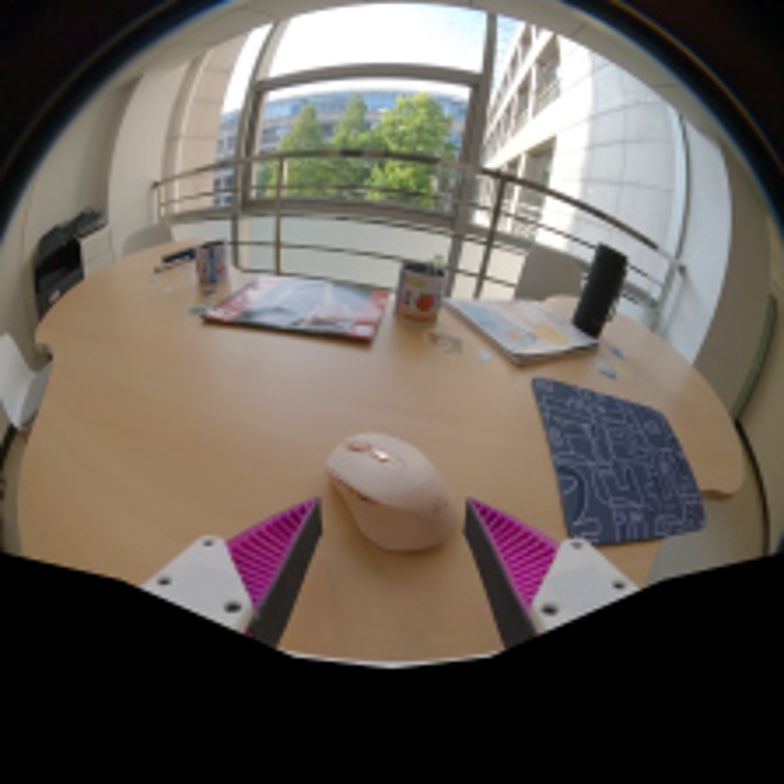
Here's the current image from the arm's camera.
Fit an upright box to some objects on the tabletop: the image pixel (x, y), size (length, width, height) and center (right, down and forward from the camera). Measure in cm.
beige computer mouse: [393, 495], [10.0, 6.4, 3.9], [-0.1, 7.3, 21.4] cm

